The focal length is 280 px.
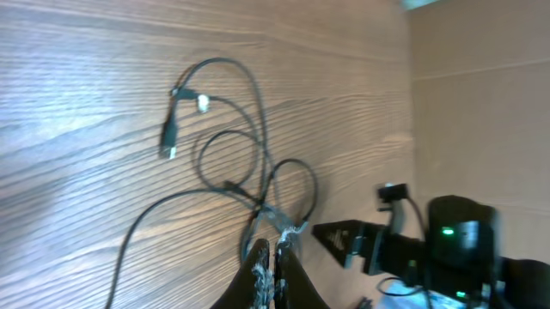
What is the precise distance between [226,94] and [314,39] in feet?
0.786

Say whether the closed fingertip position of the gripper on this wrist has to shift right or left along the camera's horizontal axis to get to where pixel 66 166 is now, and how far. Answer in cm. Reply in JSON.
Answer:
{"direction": "left", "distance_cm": 18.6}

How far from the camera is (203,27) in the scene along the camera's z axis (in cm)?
34.5

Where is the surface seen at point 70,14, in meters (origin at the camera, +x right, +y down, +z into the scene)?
(-0.184, -0.126, 0.247)

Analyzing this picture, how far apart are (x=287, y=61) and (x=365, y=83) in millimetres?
284

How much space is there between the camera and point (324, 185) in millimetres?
545

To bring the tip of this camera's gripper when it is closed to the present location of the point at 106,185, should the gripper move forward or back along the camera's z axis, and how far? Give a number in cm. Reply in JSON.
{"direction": "forward", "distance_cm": 17.5}

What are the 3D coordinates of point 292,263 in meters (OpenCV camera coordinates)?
(0.004, 0.029, 0.073)

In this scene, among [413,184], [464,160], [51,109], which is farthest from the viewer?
[413,184]

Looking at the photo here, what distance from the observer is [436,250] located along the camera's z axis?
0.326m

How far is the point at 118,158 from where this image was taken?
0.278 meters

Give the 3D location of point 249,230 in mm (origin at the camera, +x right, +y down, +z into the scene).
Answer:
(-38, 110, 406)

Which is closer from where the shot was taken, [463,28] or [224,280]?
[224,280]

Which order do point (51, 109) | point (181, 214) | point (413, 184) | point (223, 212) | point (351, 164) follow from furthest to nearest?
1. point (413, 184)
2. point (351, 164)
3. point (223, 212)
4. point (181, 214)
5. point (51, 109)

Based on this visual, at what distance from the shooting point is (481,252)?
0.991ft

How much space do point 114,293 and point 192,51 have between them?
0.914ft

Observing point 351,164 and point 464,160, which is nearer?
point 351,164

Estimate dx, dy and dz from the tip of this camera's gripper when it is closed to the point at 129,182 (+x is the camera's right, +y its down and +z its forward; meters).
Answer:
(-0.150, -0.006, 0.191)

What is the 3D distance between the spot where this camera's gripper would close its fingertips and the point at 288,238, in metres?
0.389

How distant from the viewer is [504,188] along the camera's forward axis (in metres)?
0.785

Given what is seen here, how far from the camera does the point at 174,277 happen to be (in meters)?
0.324

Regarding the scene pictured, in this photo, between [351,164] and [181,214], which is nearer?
[181,214]

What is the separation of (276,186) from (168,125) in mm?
199

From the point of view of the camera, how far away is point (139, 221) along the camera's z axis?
0.964 ft

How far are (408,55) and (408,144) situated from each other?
28.3 centimetres

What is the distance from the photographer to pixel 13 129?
8.72 inches

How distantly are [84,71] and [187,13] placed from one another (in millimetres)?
138
